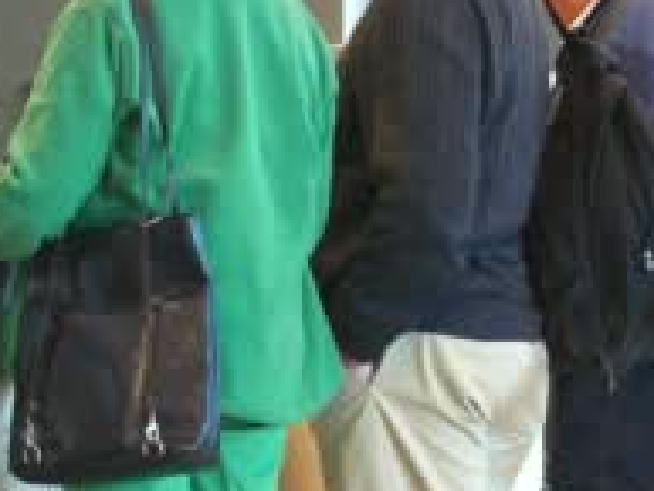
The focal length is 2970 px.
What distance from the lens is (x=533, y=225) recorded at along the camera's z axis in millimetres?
4537

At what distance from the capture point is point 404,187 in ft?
12.8

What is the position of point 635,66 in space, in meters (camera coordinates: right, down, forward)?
(0.51, -0.30, 4.96)

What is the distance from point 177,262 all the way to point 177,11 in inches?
11.9

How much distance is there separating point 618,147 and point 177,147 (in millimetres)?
1391

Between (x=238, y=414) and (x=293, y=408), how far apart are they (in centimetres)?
9

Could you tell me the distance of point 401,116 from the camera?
3.95 meters

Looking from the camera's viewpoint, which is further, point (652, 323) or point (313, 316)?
point (652, 323)

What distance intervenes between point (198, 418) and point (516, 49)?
36.6 inches

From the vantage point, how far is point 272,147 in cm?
363

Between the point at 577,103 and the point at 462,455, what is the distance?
923mm

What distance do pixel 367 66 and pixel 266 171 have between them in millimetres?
470

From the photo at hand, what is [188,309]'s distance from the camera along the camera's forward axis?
3.46 metres

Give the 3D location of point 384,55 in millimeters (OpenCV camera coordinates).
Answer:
(77, -255, 3998)

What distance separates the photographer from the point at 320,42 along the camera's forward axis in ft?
12.1

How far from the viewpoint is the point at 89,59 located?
3.45 meters

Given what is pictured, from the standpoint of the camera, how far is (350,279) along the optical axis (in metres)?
3.92

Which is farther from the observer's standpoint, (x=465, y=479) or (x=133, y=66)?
(x=465, y=479)

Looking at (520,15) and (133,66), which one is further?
(520,15)

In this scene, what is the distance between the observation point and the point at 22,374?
3478 mm

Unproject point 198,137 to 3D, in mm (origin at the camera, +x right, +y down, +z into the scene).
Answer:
(-153, -129, 3544)
